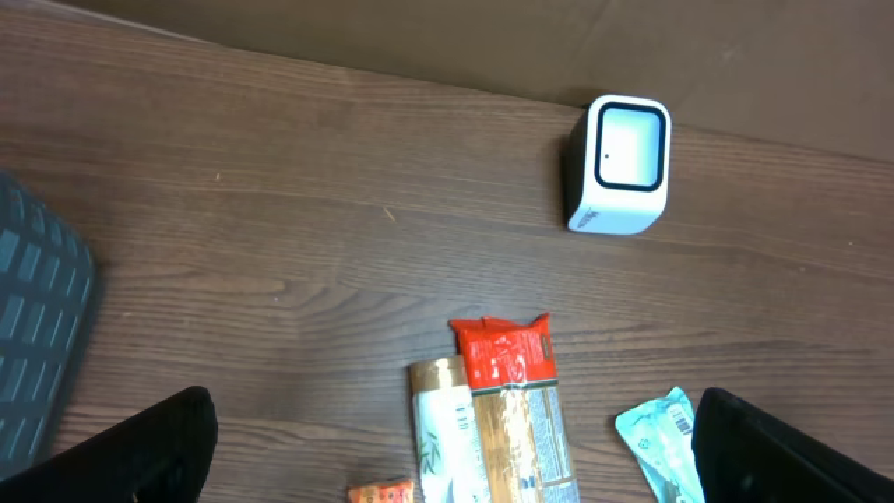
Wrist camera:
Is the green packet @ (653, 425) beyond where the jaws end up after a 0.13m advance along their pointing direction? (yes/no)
yes
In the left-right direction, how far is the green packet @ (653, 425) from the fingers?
196mm right
